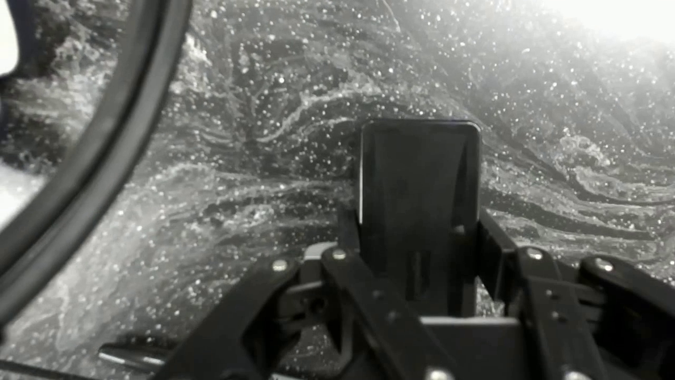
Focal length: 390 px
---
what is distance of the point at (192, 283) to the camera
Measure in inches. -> Approx. 6.7 inches.
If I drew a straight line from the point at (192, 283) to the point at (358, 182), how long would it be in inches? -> Approx. 3.4 inches.
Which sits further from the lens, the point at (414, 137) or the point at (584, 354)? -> The point at (414, 137).
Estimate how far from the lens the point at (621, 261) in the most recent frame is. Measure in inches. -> Approx. 4.6 inches.
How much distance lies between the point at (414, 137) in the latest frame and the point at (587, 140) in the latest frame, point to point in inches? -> Approx. 3.9 inches.
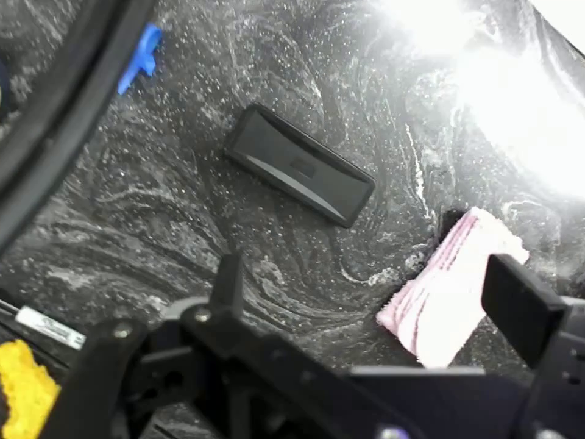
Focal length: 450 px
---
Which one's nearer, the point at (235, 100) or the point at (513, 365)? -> The point at (235, 100).
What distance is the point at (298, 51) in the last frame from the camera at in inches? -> Approx. 14.8 inches.
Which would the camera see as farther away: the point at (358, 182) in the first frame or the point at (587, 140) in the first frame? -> The point at (587, 140) in the first frame.
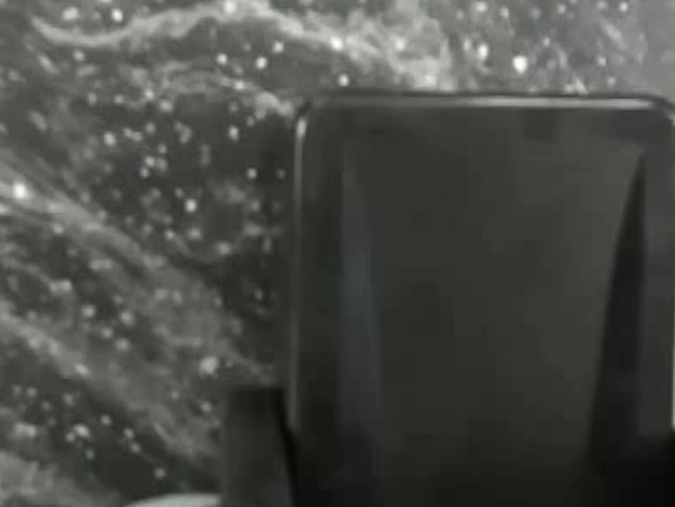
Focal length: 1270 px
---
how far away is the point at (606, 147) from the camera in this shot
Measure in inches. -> Approx. 6.1 inches.
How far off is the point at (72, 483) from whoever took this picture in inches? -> Approx. 6.9 inches.
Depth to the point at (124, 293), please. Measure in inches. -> Approx. 6.9 inches.
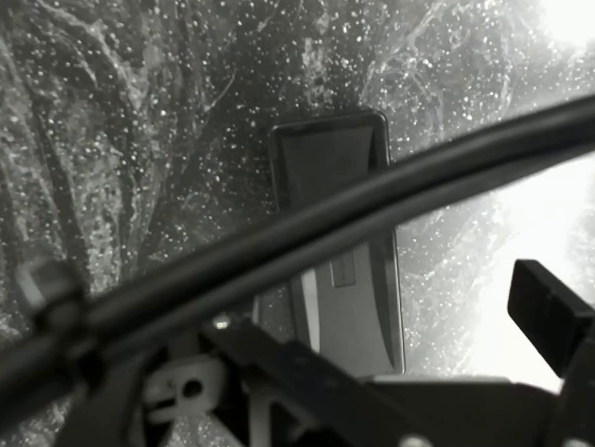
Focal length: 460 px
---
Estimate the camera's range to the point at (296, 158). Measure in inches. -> Approx. 8.2 inches.
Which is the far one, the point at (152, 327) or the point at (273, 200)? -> The point at (273, 200).
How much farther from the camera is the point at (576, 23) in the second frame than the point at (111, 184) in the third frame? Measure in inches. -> 9.9 inches.
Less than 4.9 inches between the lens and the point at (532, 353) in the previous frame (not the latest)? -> No.
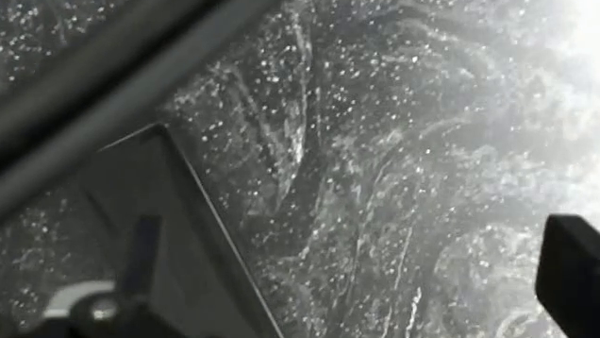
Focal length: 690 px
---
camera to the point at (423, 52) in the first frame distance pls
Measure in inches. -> Approx. 7.0 inches.
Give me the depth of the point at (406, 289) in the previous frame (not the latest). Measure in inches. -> Approx. 9.2 inches.
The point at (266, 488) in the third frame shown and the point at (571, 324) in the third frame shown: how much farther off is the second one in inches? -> Approx. 0.9 inches.
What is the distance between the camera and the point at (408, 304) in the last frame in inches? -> Approx. 12.9 inches.
